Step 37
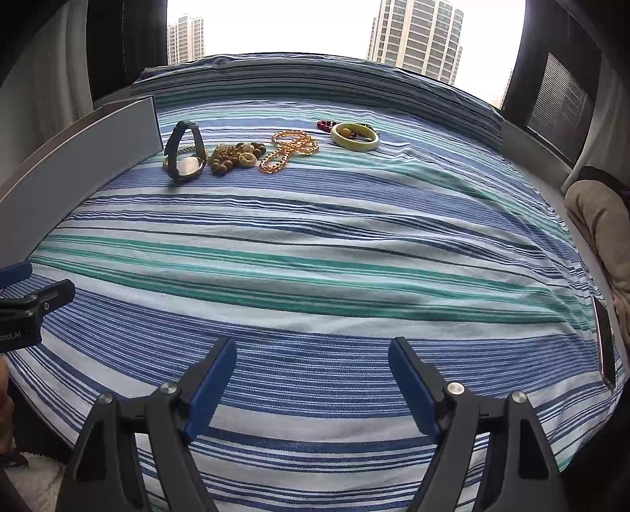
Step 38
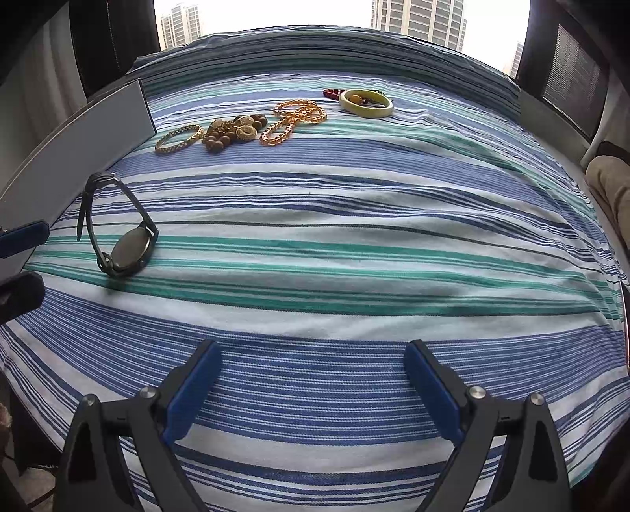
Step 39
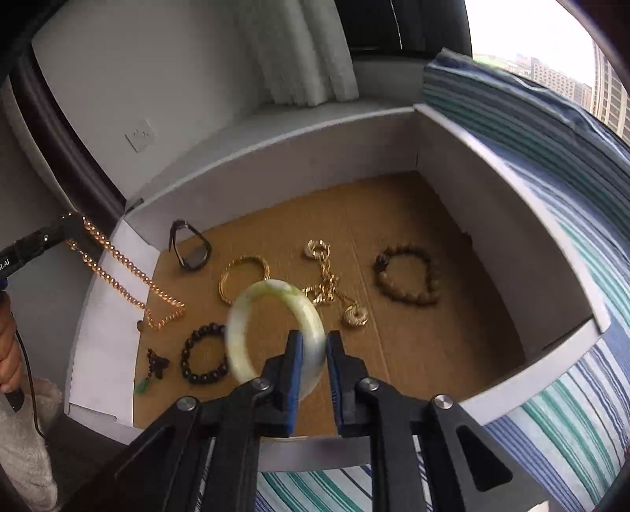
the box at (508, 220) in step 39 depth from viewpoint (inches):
5.7
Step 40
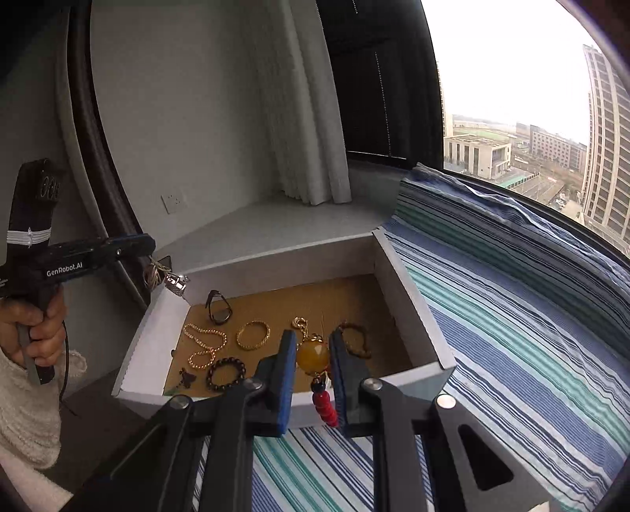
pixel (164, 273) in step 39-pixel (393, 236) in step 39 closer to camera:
pixel (393, 236) in step 39
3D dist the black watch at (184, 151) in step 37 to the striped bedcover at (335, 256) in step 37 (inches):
11.1
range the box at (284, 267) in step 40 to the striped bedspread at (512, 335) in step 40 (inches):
17.9
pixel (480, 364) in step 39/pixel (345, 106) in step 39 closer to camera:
pixel (480, 364) in step 39
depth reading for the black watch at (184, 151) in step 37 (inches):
11.3
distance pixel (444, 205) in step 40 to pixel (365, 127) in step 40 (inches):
18.4
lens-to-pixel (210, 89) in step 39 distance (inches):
23.2
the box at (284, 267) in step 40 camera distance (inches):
18.8
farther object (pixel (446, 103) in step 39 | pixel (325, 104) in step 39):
pixel (325, 104) in step 39
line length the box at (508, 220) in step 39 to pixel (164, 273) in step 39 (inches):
16.5
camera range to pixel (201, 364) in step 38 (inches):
3.3
